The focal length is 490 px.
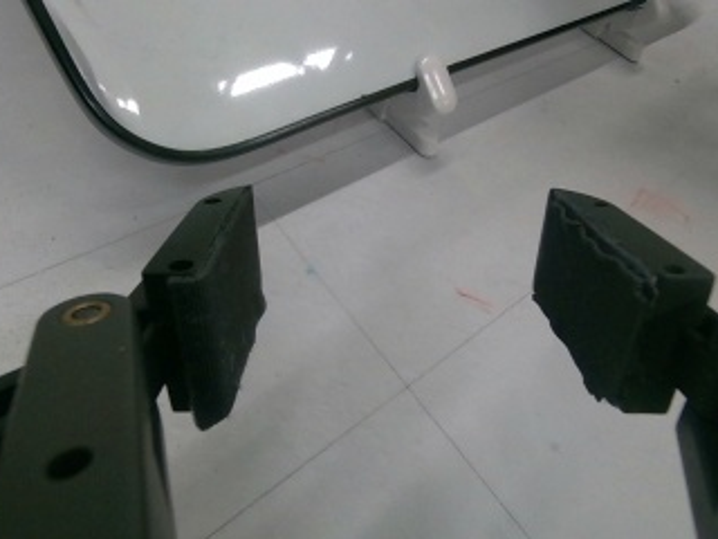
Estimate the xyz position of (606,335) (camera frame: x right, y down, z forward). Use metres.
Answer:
(0.045, 0.012, 0.086)

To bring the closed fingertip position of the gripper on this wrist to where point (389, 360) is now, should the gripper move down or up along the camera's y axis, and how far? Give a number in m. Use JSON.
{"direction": "down", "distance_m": 0.033}

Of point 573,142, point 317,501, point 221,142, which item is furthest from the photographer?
point 573,142

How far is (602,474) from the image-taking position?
0.142 m

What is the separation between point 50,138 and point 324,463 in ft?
0.495

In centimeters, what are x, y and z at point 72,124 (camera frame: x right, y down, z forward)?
(-10.7, -5.4, 18.4)

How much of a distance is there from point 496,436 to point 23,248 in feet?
0.509

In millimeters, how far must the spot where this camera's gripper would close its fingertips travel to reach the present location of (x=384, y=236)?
71

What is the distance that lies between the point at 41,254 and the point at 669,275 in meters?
0.165

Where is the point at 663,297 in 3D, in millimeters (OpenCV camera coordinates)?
(48, 4, 76)

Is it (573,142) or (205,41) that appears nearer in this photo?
(205,41)

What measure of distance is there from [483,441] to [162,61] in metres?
0.141

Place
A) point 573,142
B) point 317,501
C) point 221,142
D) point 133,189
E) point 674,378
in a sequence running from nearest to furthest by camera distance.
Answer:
1. point 674,378
2. point 317,501
3. point 221,142
4. point 133,189
5. point 573,142

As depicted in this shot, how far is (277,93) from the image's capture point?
0.506ft

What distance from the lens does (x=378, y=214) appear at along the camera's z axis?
0.604 ft

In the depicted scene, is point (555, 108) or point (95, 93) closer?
point (95, 93)

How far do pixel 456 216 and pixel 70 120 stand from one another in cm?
15.1

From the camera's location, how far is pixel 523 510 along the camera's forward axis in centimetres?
13.2

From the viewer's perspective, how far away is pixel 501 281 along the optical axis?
0.578 ft

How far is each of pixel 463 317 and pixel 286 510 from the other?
81mm

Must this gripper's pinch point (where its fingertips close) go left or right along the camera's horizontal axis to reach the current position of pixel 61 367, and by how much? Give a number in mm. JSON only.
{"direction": "left", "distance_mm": 47}

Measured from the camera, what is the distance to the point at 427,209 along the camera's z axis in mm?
190

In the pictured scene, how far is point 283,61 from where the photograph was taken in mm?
155

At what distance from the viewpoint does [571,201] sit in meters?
0.100

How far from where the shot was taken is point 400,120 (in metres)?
0.204

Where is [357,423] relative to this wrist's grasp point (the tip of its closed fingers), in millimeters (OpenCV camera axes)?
(-7, 48, 31)

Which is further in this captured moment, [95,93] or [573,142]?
[573,142]
